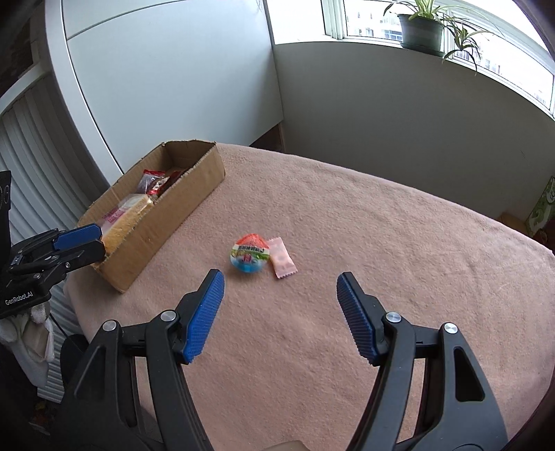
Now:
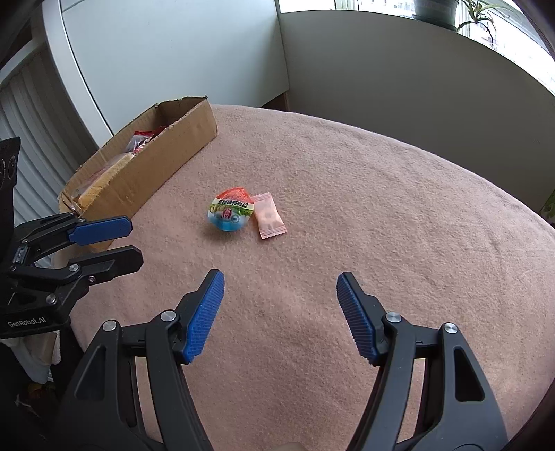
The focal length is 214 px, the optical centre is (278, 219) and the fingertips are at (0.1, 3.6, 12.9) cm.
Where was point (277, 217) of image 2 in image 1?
[288, 259]
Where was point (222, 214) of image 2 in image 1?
[243, 259]
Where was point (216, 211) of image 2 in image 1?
[237, 256]
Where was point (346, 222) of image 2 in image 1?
[344, 260]
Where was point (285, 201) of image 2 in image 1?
[294, 244]
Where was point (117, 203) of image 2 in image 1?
[141, 245]
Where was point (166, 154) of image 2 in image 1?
[182, 199]
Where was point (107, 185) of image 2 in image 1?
[132, 229]
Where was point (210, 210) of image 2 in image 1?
[231, 254]
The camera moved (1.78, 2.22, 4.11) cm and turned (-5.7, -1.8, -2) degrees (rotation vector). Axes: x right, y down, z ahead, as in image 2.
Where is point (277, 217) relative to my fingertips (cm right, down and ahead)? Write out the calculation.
In image 1: (288, 259)
Lens distortion: small
Corrected for the turn = (288, 259) rotated by (5.7, 1.8, 2) degrees = (294, 238)
Shift in y = 238 - 217 = 21 px
Pixels from centre = 238 - 219 = 19 px
Depth = (focal length * move down - pixels from centre * move ahead) / shift = (214 * 2.22 - 19 * 4.11) / 21 = (475.08 - 78.09) / 21 = 396.99 / 21 = 18.9 cm
Right of the camera = (x - centre x) * depth / focal length = (277 - 278) * 18.9 / 214 = -0.1 cm
Down from the camera = (y - centre y) * depth / focal length = (217 - 219) * 18.9 / 214 = -0.2 cm
Offset = (right, down, depth) - fingertips = (-0.1, -0.2, 18.9) - (0.1, 3.6, 12.9) = (-0.2, -3.8, 6.0) cm
Between the fingers? no
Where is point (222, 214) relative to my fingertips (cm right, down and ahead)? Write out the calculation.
In image 1: (243, 259)
Lens distortion: small
Corrected for the turn = (243, 259) rotated by (5.7, 1.8, 2) degrees = (249, 236)
Shift in x = 249 - 222 = 27 px
Pixels from centre = 249 - 278 = -29 px
Depth = (focal length * move right - pixels from centre * move ahead) / shift = (214 * 1.78 - (-29) * 4.11) / 27 = (380.92 - (-119.19)) / 27 = 500.11 / 27 = 18.5 cm
Right of the camera = (x - centre x) * depth / focal length = (222 - 278) * 18.5 / 214 = -4.8 cm
Down from the camera = (y - centre y) * depth / focal length = (214 - 219) * 18.5 / 214 = -0.4 cm
Offset = (right, down, depth) - fingertips = (-4.8, -0.4, 18.5) - (0.1, 3.6, 12.9) = (-4.9, -4.0, 5.6) cm
Between the fingers? no
